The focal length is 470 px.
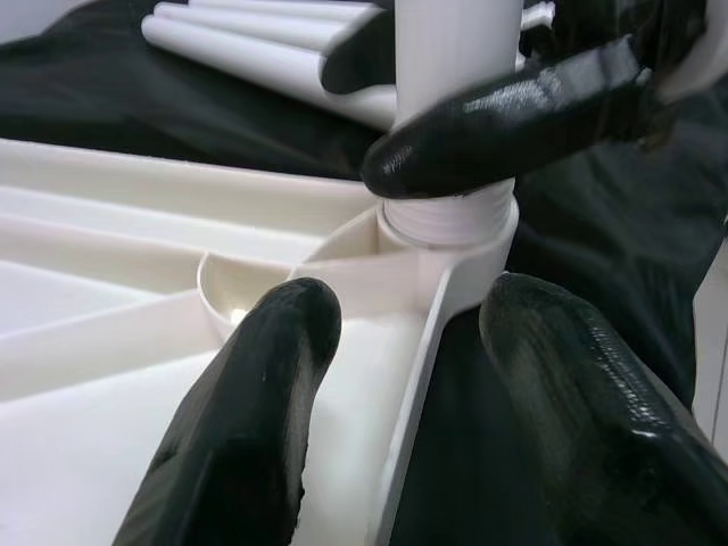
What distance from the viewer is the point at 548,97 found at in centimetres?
11.2

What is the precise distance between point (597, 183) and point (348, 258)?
0.532ft

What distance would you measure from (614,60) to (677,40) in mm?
19

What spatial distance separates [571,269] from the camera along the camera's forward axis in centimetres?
21.9

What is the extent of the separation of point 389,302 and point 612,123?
0.103 m

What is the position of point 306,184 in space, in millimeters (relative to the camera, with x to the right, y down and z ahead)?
(-29, -41, 221)

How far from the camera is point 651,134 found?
0.424ft

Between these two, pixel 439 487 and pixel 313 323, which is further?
pixel 439 487

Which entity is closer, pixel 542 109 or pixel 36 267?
pixel 542 109

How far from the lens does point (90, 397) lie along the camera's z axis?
172mm

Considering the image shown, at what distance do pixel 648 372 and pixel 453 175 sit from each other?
7.0 cm

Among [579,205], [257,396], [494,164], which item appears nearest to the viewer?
[257,396]

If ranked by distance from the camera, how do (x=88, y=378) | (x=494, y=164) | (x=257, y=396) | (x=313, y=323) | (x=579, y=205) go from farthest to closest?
(x=579, y=205) > (x=88, y=378) > (x=494, y=164) > (x=313, y=323) > (x=257, y=396)

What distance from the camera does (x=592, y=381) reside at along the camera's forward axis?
6.2 cm

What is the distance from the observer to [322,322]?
3.52 inches

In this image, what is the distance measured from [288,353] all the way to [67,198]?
0.853 ft

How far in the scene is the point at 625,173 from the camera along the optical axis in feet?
0.875

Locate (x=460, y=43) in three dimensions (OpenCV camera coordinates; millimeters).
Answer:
(25, -61, 124)

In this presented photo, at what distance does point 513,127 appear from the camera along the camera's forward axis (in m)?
0.112

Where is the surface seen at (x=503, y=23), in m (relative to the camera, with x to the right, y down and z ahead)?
(0.036, -0.066, 0.122)

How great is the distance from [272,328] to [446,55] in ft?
0.309

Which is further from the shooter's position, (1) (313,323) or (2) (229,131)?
(2) (229,131)

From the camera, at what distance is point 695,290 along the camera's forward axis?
0.204 meters
